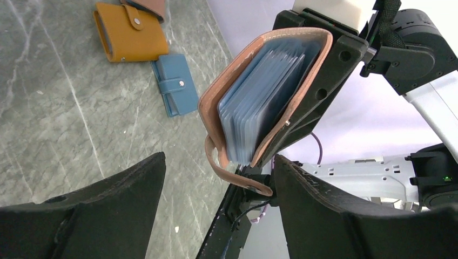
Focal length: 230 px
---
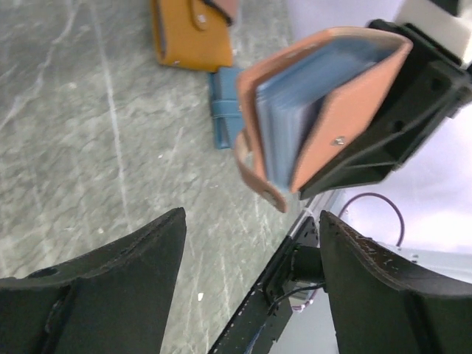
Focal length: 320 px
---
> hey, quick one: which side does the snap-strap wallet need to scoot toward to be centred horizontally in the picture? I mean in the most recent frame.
left
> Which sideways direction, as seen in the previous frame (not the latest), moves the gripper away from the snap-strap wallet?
right
